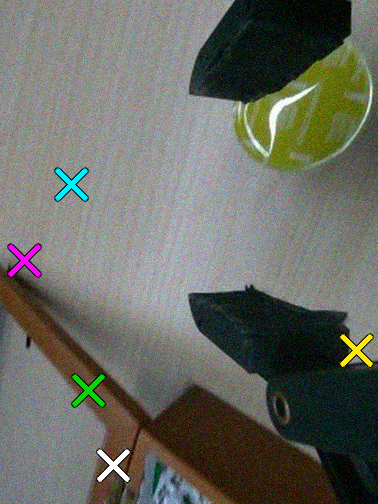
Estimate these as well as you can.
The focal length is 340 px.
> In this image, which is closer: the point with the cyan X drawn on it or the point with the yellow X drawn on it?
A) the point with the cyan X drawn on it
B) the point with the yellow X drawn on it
B) the point with the yellow X drawn on it
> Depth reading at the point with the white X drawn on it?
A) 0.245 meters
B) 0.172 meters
B) 0.172 meters
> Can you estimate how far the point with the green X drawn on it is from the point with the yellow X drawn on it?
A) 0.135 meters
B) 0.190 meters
A) 0.135 meters
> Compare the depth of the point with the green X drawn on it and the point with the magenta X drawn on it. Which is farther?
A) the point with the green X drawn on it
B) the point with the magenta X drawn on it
B) the point with the magenta X drawn on it
